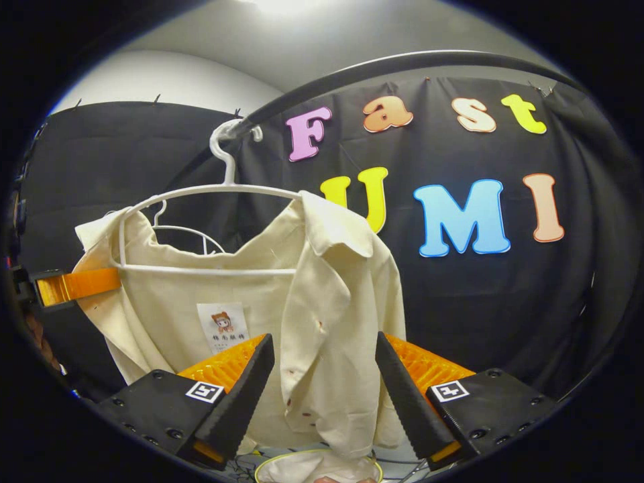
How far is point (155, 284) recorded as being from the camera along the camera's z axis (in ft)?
0.65

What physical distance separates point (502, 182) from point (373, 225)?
571 millimetres

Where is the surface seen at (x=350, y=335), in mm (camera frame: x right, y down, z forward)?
(30, 114, 210)

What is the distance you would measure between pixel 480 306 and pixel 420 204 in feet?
1.69

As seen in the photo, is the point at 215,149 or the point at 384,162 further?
the point at 384,162

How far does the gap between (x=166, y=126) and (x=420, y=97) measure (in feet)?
4.72

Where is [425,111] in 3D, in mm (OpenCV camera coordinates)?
(446, -650, 689)

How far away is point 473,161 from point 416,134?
10.27 inches

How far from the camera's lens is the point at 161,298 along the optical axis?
19.9 cm

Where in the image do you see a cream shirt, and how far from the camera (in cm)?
(324, 294), 19.5 cm

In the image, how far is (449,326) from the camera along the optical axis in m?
0.70

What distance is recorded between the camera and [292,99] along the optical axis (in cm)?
15.6

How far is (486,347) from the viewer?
2.026ft

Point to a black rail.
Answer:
(404,62)

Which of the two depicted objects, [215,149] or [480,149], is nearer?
[215,149]

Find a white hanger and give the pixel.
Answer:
[229,187]

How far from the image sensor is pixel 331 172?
35.73 inches

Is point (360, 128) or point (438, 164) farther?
point (360, 128)

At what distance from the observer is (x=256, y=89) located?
5.811 feet

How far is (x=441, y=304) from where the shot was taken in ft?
2.34
